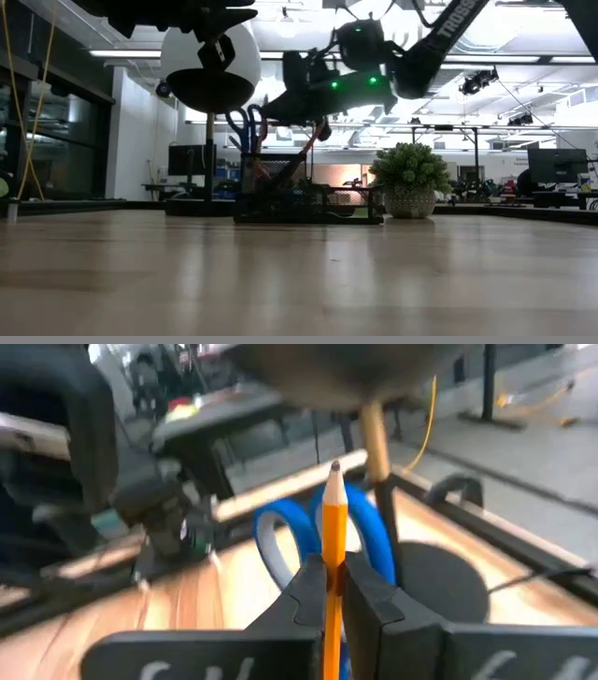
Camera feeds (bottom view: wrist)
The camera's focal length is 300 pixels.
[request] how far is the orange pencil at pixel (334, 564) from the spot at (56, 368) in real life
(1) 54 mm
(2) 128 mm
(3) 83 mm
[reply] 2
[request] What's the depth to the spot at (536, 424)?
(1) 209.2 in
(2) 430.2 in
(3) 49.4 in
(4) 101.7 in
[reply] 4
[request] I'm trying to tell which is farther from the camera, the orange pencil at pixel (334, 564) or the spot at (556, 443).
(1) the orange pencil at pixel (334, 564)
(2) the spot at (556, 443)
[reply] 2
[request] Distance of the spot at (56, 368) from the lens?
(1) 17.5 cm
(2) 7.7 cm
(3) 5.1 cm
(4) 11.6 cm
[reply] 4
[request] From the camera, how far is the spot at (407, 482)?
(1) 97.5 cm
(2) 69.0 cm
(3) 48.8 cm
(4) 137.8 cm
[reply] 3
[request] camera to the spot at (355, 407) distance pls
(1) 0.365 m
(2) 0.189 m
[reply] 2
